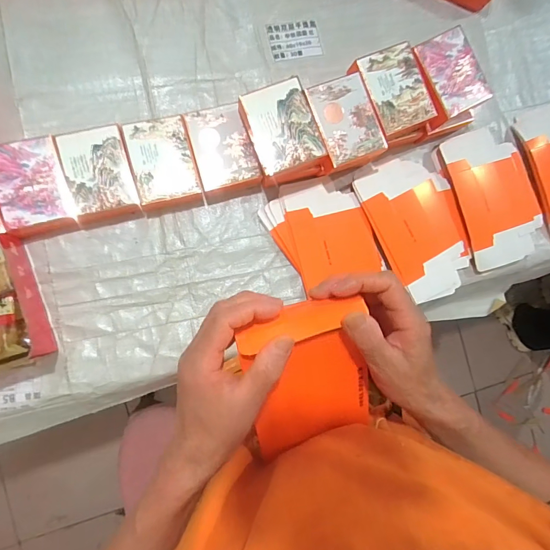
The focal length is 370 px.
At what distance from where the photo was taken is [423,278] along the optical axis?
2.249ft

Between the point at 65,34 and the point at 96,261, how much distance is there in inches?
15.14

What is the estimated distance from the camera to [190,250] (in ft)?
2.10

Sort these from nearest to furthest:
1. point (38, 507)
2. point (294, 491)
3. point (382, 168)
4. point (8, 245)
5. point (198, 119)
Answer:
point (294, 491) → point (8, 245) → point (198, 119) → point (382, 168) → point (38, 507)

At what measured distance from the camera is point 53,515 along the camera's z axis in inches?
47.37

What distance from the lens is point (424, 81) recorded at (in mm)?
612

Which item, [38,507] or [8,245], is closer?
[8,245]

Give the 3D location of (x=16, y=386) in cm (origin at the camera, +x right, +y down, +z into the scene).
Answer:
(-41.4, 17.9, 59.8)

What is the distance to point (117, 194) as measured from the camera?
584 mm

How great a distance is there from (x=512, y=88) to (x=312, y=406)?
0.79 m

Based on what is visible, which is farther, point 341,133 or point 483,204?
point 483,204

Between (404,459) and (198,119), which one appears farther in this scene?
(198,119)

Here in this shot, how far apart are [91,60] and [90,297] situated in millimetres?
399

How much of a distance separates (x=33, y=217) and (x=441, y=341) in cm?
137.4

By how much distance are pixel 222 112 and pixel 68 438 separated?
3.779ft

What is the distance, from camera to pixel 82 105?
0.62 metres

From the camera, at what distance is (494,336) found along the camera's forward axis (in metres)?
1.49

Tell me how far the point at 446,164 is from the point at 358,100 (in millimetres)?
226

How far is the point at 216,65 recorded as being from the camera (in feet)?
2.16

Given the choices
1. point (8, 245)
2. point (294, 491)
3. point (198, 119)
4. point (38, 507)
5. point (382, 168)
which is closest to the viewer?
point (294, 491)

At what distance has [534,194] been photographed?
732 mm

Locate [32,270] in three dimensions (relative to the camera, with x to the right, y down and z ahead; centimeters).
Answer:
(-39.1, -0.7, 60.1)

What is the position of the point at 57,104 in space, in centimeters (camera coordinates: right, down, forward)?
(-35.9, -28.1, 61.8)
